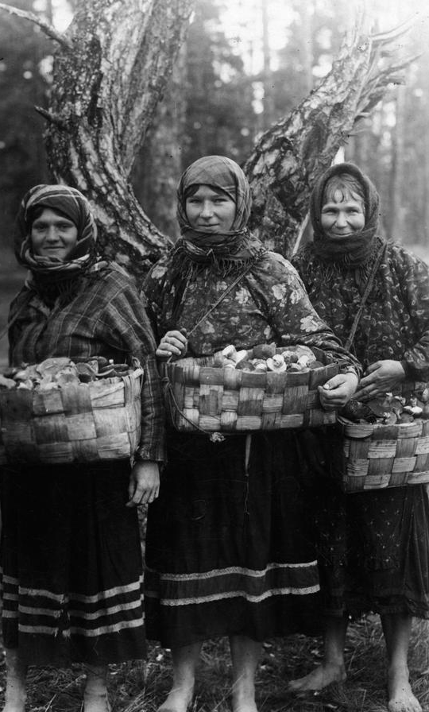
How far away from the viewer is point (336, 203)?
292 cm

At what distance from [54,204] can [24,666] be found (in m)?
1.75

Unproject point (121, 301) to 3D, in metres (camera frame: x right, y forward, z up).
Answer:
(-0.34, 2.66, 0.20)

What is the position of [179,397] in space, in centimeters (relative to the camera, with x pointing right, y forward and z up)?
(-12, 244, -14)

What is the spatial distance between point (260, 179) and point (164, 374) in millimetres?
1556

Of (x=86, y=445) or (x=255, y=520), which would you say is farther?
(x=255, y=520)

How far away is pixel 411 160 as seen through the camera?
31.4 metres

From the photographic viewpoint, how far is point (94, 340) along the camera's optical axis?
8.74 feet

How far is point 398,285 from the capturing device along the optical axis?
2.97m

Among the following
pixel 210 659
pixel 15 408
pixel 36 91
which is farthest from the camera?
pixel 36 91

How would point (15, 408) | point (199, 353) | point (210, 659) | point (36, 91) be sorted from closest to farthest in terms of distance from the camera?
point (15, 408) → point (199, 353) → point (210, 659) → point (36, 91)

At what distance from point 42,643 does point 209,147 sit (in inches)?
481

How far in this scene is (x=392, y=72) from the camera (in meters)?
3.96

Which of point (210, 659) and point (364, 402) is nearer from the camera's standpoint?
point (364, 402)

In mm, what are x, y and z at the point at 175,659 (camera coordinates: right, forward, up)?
(-157, 2899, -1235)

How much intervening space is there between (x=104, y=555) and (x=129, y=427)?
57cm

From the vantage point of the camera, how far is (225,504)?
2.74 meters

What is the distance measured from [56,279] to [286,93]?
1567 centimetres

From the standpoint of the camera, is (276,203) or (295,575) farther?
(276,203)

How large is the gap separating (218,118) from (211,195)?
37.0 ft

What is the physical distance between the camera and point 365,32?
12.4ft

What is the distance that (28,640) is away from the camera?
8.62ft

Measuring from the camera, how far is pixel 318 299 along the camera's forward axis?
3.04 metres
